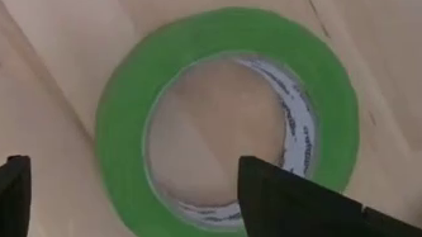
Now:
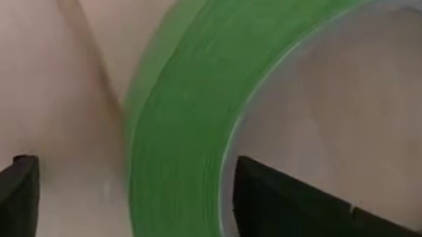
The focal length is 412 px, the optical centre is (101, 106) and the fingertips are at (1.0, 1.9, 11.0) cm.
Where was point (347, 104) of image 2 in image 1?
[209, 111]
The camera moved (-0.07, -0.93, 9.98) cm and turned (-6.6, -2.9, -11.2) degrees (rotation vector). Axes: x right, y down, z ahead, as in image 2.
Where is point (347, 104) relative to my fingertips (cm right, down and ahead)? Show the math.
Match in image 1: (209, 111)
Lens distortion: small
Corrected for the turn = (209, 111) rotated by (6.6, 2.9, 11.2) degrees = (233, 87)
Disparity in x = 233 − 347 = -114 px
Pixels from centre = 233 − 101 = 132 px
Depth = (focal length × move right − pixels from centre × move ahead) / disparity = (412 × (-0.07) − 132 × 9.98) / (-114) = (-28.84 − 1317.36) / (-114) = -1346.2 / (-114) = 11.8 cm
Right of the camera = (x − centre x) × depth / focal length = (347 − 101) × 11.8 / 412 = 7.0 cm
Down from the camera = (y − centre y) × depth / focal length = (104 − 106) × 11.8 / 412 = -0.1 cm
From the fingertips = (right, down, depth) − fingertips = (7.0, -0.1, 11.8) − (1.0, 1.9, 11.0) = (6.0, -2.0, 0.8) cm
Between the fingers? no
